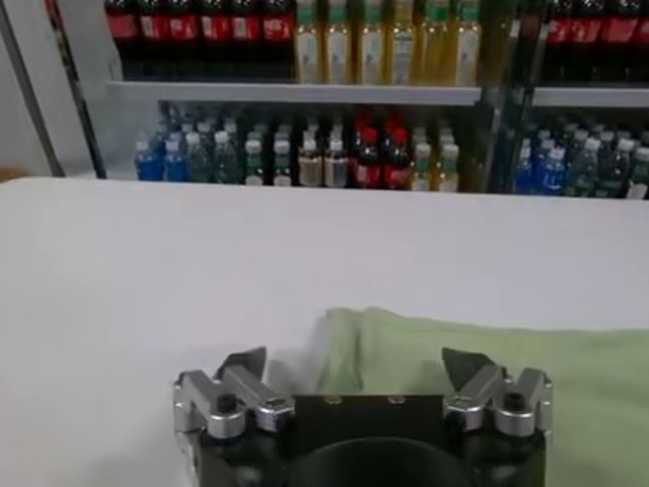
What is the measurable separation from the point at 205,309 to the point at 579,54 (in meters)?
1.074

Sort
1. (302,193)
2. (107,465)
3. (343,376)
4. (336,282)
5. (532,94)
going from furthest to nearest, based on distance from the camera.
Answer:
(532,94) → (302,193) → (336,282) → (343,376) → (107,465)

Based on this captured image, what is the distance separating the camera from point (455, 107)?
3.899 feet

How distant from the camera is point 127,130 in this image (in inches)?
45.46

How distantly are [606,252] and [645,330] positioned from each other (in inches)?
3.27

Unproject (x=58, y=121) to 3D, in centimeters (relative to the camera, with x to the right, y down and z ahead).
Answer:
(-107.0, -49.1, 176.3)

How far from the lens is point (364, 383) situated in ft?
0.725

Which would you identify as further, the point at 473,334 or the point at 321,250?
the point at 321,250

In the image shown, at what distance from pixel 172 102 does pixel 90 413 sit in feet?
3.990

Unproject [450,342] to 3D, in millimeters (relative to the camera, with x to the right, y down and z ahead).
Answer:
(71, 56, 244)

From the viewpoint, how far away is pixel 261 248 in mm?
321

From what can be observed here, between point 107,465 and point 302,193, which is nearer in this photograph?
point 107,465

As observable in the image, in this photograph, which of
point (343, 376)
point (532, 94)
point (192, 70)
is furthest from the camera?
point (192, 70)

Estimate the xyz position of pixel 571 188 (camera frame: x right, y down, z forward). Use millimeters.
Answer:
(637, -141, 1112)

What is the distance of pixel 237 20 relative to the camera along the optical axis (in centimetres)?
98.4

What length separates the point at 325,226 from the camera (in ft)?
1.136

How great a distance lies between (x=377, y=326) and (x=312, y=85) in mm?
871

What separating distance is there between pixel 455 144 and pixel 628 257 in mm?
917

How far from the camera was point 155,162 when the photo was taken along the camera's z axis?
3.771ft

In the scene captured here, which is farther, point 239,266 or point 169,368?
point 239,266

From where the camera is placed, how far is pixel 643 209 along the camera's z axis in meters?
0.370

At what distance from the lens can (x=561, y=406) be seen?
0.208 m

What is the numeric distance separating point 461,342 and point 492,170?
0.872 meters
